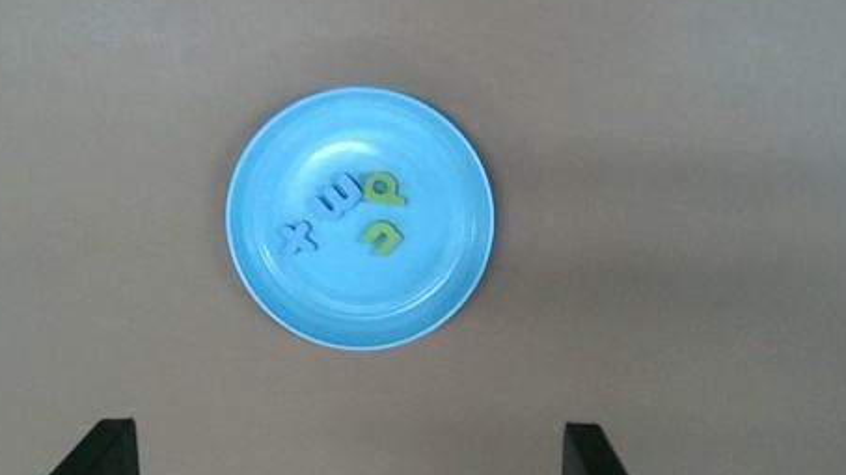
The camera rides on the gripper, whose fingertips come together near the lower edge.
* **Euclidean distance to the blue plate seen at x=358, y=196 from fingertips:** 393 mm
